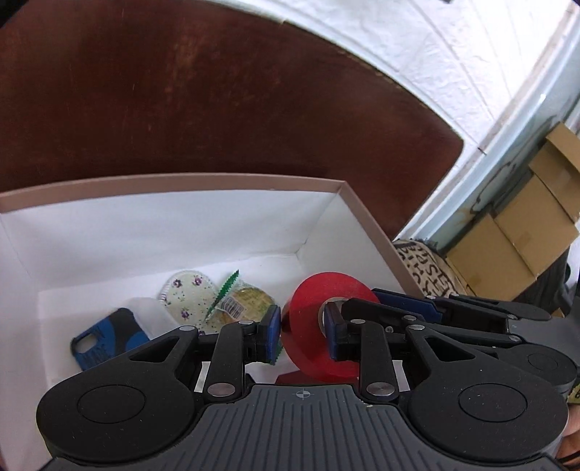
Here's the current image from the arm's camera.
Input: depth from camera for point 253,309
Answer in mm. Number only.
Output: 236
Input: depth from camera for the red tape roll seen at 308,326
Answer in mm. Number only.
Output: 145
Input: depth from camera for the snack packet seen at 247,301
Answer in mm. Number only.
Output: 238
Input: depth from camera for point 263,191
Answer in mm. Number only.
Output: 218
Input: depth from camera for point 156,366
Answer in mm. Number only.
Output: 65
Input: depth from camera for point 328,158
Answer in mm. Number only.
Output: 239
